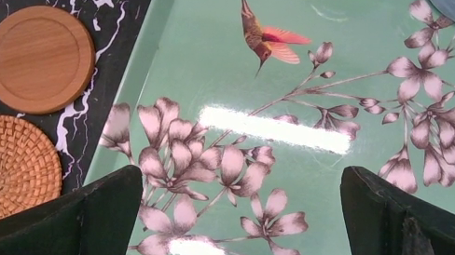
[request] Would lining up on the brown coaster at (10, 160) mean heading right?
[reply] no
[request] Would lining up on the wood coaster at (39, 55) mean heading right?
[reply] no
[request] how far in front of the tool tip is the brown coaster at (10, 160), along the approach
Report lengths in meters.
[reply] About 0.088 m.
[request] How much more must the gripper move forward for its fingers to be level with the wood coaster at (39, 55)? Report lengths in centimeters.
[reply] Approximately 15.7 cm.
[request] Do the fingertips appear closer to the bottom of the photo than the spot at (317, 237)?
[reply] No.
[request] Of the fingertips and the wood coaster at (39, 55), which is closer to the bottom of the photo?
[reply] The fingertips.
